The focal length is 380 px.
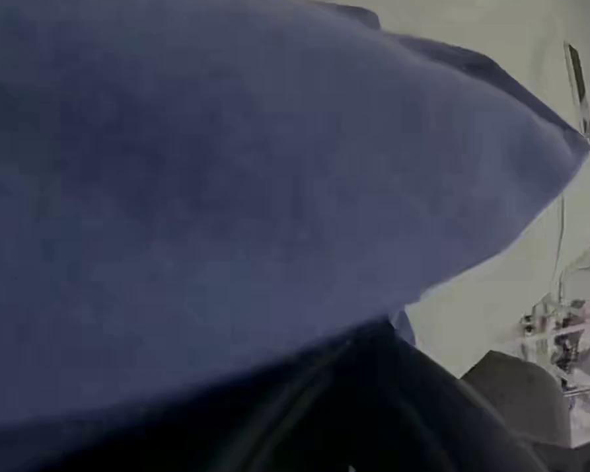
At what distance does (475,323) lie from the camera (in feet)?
0.67

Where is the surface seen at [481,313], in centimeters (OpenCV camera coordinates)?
(10.9, 5.1, 20.6)

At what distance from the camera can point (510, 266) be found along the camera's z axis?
0.22m

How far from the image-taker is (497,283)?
0.21 meters

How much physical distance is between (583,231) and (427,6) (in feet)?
1.18

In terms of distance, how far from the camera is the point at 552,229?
27.3cm

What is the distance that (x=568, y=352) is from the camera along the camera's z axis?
1.70 m

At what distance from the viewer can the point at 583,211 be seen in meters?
0.35

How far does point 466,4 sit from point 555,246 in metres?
0.23

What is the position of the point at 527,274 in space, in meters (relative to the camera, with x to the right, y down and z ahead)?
(0.170, 0.036, 0.244)

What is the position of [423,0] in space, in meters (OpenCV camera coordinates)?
(0.062, -0.117, 0.154)

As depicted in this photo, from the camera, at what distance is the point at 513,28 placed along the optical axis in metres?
0.23

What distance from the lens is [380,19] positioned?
5.27 inches

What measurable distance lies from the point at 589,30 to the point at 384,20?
2.153ft

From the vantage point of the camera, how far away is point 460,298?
191 millimetres
